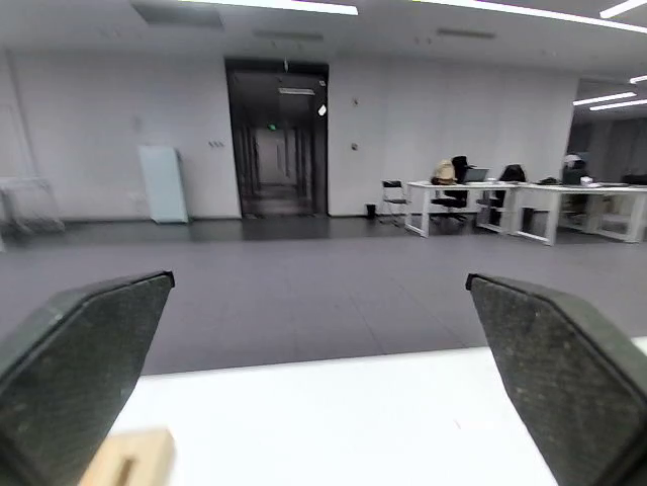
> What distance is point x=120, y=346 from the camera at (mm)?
Maybe 74 millimetres.
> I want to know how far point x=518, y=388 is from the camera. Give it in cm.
It's roughly 7.4 centimetres from the lens.
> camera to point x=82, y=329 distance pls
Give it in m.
Somewhere near 0.061 metres.
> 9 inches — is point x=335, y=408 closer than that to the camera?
no
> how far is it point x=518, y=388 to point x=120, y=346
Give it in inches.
Best guess: 3.8 inches.
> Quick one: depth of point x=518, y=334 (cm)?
7.3 centimetres from the camera.
